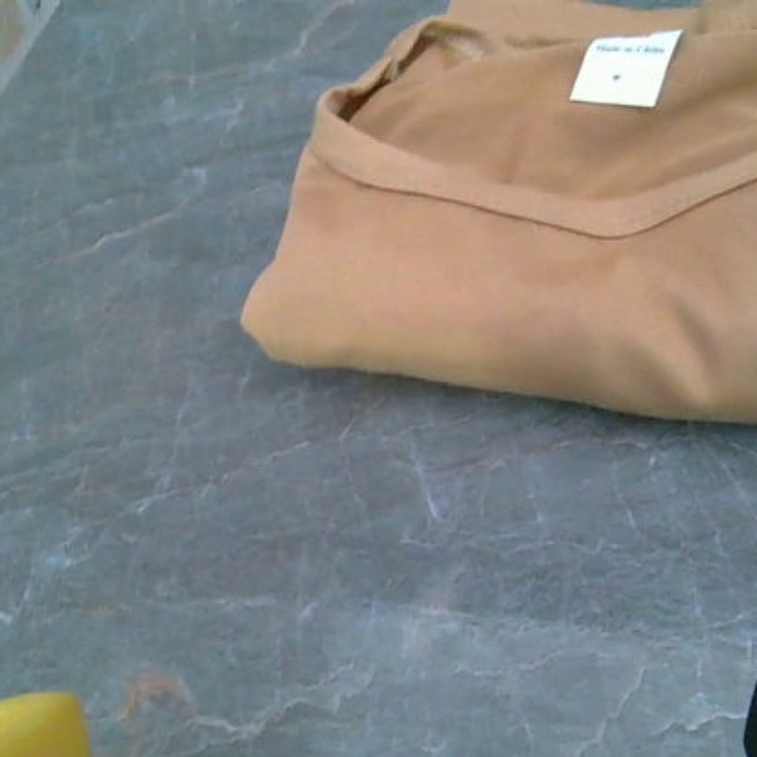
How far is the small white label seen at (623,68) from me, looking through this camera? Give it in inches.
8.2 inches.
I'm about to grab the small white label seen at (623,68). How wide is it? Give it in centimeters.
2.4 centimeters.
